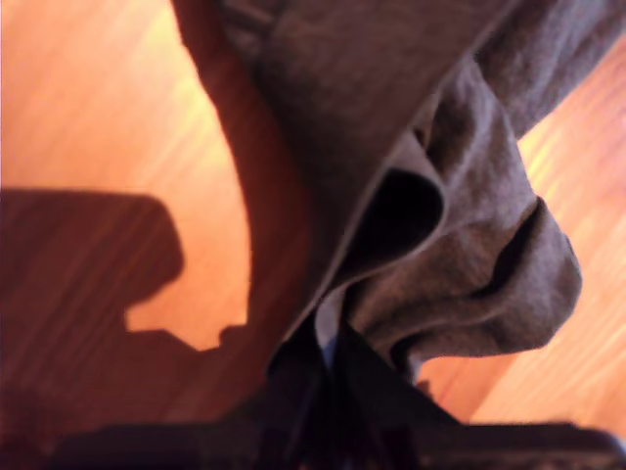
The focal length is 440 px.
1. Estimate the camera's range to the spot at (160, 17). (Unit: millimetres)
108 mm
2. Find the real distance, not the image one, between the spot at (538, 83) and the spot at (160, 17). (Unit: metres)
0.11 m
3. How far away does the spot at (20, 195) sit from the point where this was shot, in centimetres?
11 cm
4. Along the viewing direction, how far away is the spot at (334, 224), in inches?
5 in
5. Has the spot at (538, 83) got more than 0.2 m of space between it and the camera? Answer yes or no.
no
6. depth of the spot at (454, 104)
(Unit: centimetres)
12 cm
